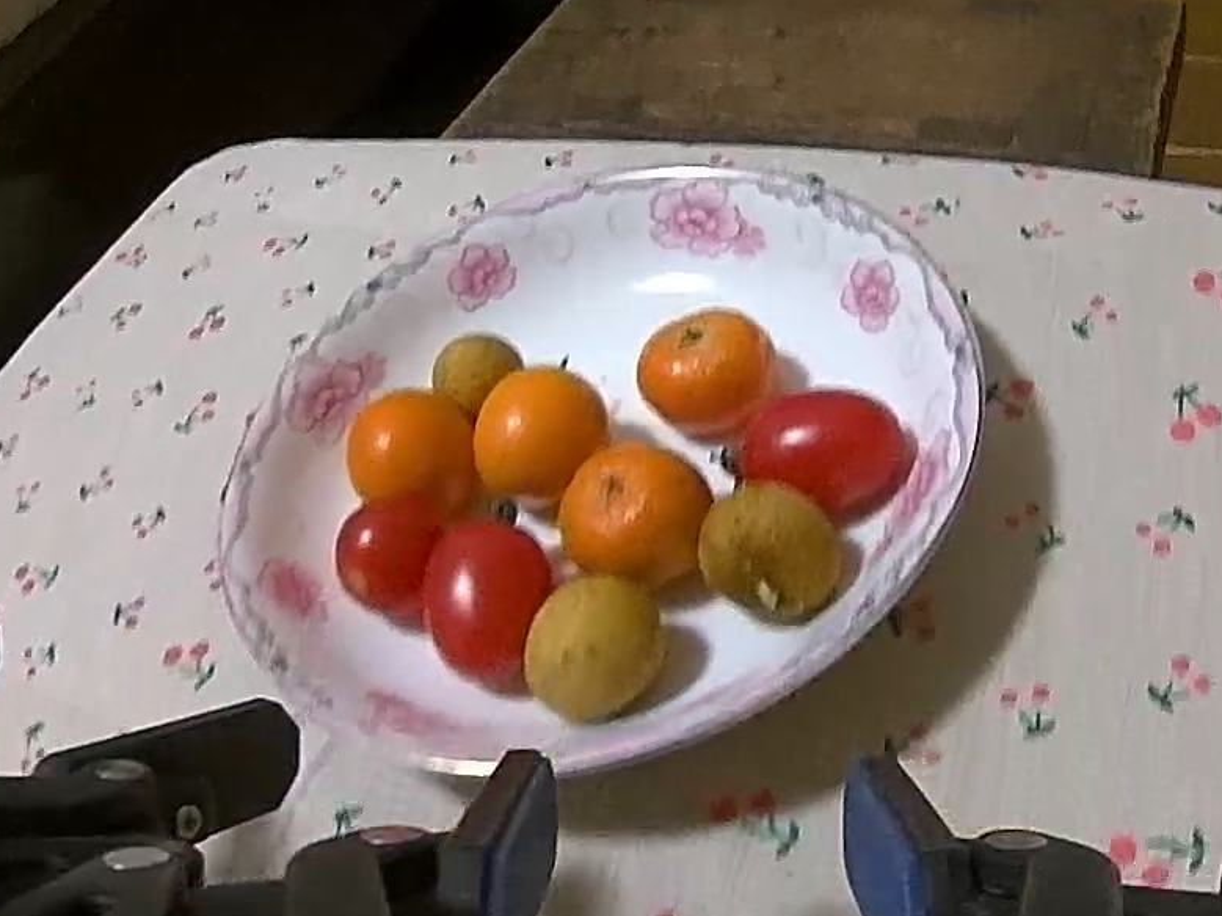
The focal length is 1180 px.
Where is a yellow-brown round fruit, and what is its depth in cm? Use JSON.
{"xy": [766, 543], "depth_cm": 24.0}
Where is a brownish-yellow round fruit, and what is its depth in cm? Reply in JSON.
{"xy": [469, 366], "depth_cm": 30.1}
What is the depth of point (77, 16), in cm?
47.6
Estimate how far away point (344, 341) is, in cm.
32.0
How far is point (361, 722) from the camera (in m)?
0.236
